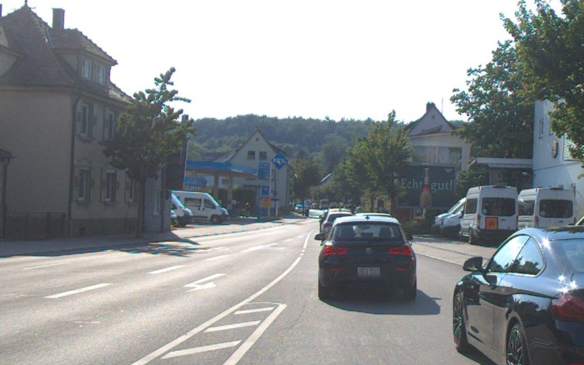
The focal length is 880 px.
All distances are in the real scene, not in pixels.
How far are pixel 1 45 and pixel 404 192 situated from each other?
2620 centimetres

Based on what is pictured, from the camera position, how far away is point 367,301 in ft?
49.8

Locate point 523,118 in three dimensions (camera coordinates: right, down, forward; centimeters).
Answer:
(1402, -370, 5274)

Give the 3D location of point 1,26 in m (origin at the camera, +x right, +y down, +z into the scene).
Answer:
(-14.47, -7.43, 46.01)

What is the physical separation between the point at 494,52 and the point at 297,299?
45.5m

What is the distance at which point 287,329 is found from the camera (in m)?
11.6

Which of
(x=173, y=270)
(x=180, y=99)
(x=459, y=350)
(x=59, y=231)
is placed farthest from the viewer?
(x=180, y=99)

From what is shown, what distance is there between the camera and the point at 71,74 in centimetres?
4362

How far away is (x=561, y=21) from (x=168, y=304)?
9708mm

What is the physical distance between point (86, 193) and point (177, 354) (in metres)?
35.0

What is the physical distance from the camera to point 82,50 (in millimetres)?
44273

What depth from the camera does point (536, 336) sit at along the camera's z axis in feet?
21.0

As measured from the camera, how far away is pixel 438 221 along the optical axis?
50623 millimetres

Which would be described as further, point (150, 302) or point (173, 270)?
point (173, 270)

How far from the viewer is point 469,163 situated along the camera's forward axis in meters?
62.2

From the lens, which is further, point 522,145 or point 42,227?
point 522,145

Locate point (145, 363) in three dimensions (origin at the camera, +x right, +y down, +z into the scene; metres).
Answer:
(-1.46, 1.72, 8.96)

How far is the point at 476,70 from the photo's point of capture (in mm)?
59502

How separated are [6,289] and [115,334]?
7.03m

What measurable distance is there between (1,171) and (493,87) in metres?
32.1

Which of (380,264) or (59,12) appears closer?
(380,264)

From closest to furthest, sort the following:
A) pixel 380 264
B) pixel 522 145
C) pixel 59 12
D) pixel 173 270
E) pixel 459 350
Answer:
pixel 459 350 < pixel 380 264 < pixel 173 270 < pixel 59 12 < pixel 522 145

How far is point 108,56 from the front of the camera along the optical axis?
157ft
